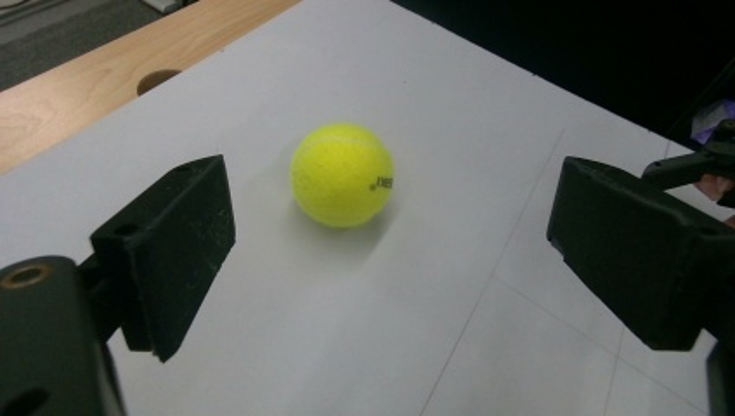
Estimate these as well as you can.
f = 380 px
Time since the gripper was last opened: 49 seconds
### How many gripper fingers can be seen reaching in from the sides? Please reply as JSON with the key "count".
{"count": 2}

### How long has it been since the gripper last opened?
49 seconds

### How far back from the lens is the ball at column 342, row 174?
~21.4 cm

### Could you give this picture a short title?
Within the Gripper's Reach

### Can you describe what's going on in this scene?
A bright yellow ball with dark printing on it rests on a white surface marked with thin lines. Two black gripper fingers are open on either side of the view. Light-coloured wood shows at the upper left, and a dark area fills the upper right.

### What distance separates the point at column 58, row 286 from the point at column 429, row 23?
~45.0 cm

